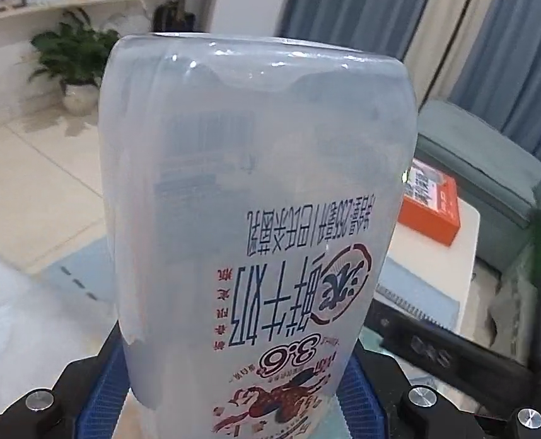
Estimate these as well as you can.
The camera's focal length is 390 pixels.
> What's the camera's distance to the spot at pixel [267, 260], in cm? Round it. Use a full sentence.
From where the picture was taken, the spot at pixel [267, 260] is about 7 cm away.
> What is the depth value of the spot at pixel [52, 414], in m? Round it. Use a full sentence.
The spot at pixel [52, 414] appears at a camera distance of 0.06 m.
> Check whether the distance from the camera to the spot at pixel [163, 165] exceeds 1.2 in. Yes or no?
Yes
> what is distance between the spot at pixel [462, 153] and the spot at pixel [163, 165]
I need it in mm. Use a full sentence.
As the crow flies, the spot at pixel [462, 153] to the spot at pixel [163, 165] is 1725 mm.
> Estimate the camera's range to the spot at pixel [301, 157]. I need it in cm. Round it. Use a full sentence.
The range from the camera to the spot at pixel [301, 157] is 7 cm.
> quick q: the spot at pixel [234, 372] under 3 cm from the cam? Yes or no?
No
